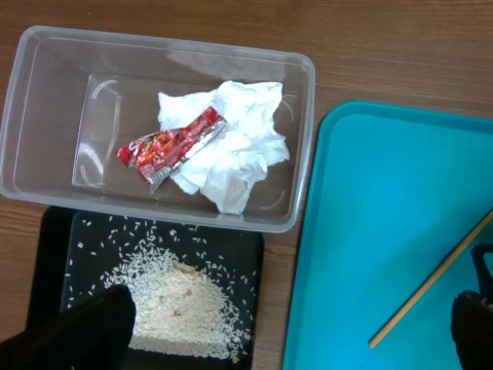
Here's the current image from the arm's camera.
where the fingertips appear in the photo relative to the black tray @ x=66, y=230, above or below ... Below.
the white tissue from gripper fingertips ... 0.333 m.
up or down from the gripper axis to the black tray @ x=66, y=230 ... Down.
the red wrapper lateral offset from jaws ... Left 0.170 m.
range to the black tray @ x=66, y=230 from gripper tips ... 0.445 m.
